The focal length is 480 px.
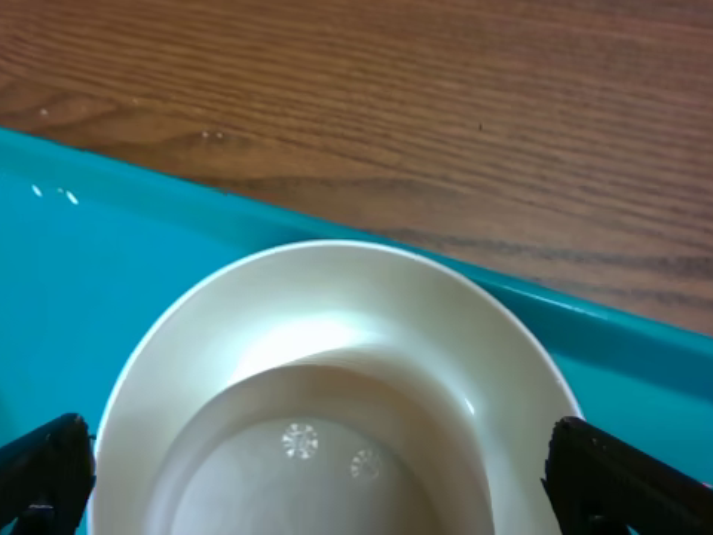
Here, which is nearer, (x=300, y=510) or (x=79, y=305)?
(x=300, y=510)

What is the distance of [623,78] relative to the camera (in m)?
0.179

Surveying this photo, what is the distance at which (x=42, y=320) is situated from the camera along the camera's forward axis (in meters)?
0.180

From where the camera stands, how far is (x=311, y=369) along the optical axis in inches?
5.83

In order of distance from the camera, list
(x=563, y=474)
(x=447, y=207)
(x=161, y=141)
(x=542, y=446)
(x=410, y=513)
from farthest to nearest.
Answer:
(x=161, y=141), (x=447, y=207), (x=410, y=513), (x=542, y=446), (x=563, y=474)

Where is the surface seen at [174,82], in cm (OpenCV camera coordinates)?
(-7.9, -8.1, 20.3)

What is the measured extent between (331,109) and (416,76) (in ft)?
0.115

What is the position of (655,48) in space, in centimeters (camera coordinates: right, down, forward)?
(10.7, -7.9, 18.0)

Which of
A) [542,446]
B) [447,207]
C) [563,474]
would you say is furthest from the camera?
[447,207]

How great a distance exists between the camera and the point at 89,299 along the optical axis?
18.0cm

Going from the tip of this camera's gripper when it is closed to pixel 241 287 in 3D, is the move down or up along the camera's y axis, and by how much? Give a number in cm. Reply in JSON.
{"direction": "up", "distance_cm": 2.9}

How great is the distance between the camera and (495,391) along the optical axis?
0.128 metres

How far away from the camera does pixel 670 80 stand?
17.7 cm

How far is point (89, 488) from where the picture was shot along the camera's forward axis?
0.091m

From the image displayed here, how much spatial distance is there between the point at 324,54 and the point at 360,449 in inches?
6.00

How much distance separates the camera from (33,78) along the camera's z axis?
214 mm

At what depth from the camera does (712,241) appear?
0.532 feet

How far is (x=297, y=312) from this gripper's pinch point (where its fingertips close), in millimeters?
50

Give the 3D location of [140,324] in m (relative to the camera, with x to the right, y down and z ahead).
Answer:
(-0.081, 0.022, 0.175)

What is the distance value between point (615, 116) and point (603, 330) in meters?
0.080

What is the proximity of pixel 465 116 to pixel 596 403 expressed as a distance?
0.107m

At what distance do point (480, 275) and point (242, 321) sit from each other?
75 mm

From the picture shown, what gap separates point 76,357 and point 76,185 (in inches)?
2.78

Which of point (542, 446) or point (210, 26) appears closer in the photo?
point (542, 446)

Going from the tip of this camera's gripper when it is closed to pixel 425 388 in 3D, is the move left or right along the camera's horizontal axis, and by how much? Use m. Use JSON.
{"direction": "right", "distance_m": 0.028}

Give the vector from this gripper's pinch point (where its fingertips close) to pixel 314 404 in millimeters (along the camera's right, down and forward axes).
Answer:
(-6, 9, 57)

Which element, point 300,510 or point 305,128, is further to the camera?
point 305,128
